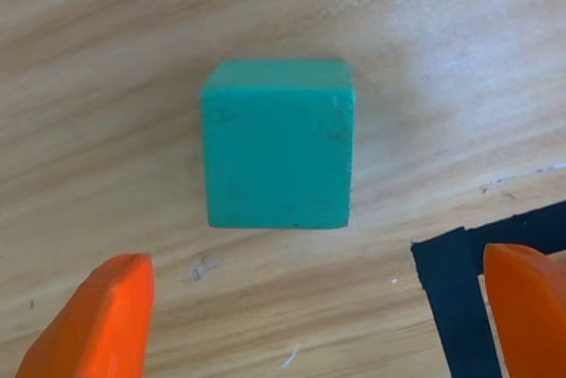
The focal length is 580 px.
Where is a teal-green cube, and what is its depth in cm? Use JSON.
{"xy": [277, 117], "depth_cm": 15.1}
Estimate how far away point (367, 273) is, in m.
0.218
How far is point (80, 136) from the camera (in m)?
0.197
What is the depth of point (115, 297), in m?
0.114
